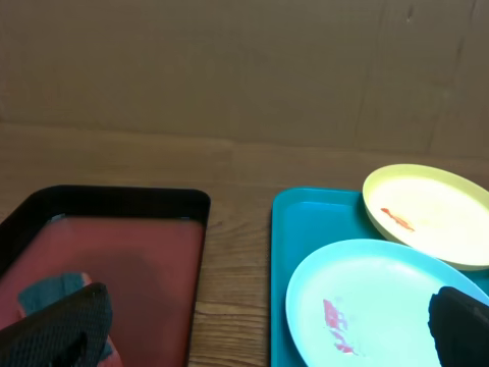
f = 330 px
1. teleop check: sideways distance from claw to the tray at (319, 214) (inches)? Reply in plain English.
Approximately 2.3 inches right.
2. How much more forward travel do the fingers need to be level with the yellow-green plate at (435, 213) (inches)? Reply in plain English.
11.7 inches along the approach axis.
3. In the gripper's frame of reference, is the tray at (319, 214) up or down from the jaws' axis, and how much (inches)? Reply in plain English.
The gripper's vertical error to the tray at (319, 214), expressed in its own frame, is 5.8 inches down.
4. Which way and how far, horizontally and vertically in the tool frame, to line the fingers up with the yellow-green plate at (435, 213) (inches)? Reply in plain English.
The gripper should go 8.4 inches right and 5.9 inches down.
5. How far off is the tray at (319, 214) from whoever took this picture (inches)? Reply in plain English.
Estimated at 16.6 inches.
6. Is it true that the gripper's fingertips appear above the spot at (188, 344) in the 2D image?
Yes.
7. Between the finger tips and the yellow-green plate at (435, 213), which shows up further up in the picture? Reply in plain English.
In the picture, the yellow-green plate at (435, 213) appears further up.
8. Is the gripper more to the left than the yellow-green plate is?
yes
